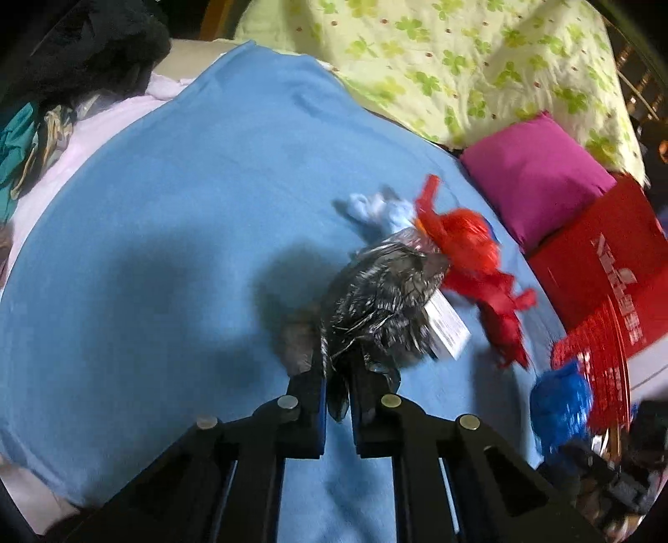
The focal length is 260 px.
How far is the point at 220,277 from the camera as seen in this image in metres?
0.171

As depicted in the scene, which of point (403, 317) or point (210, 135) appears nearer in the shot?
point (403, 317)

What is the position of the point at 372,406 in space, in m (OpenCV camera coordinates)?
(0.013, 0.039, 0.076)

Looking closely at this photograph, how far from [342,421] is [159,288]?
0.154 meters

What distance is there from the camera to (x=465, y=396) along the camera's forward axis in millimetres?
194

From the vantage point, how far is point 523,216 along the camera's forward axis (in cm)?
42.6

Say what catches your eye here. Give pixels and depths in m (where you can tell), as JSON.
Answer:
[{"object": "small white carton", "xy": [449, 328], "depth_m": 0.197}, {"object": "blue blanket", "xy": [167, 230], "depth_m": 0.171}, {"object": "crumpled black plastic bag", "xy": [378, 305], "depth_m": 0.122}, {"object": "clover-print quilt", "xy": [459, 63]}, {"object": "magenta cushion", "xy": [539, 176], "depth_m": 0.380}, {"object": "pale blue wad", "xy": [376, 209], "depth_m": 0.238}]

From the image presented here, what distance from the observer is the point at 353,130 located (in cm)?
40.1

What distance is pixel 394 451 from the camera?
64 mm

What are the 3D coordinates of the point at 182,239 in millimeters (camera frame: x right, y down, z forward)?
(-117, -36, 172)

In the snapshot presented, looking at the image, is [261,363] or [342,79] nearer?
[261,363]

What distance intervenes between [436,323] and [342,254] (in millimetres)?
102

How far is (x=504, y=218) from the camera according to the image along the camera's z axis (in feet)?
1.525

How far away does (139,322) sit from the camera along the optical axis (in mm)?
132

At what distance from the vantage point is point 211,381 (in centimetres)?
13.5

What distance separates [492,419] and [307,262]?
0.234 meters

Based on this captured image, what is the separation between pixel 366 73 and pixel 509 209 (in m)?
0.559

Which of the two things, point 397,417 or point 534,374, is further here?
point 534,374
